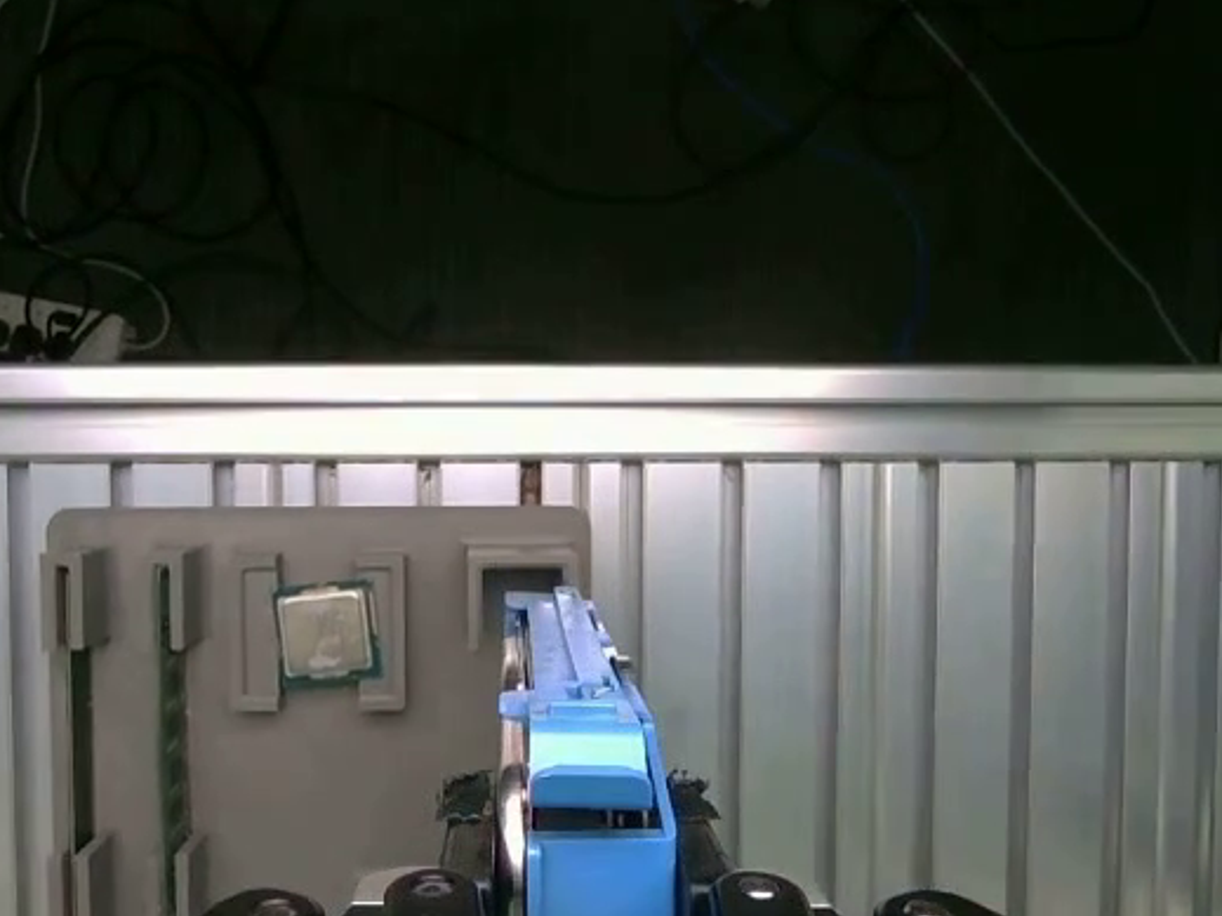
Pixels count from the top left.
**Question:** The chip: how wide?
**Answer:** 3.6 centimeters.

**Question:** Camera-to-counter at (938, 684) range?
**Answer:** 37.4 centimeters.

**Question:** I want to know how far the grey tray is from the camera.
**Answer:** 35.9 centimeters.

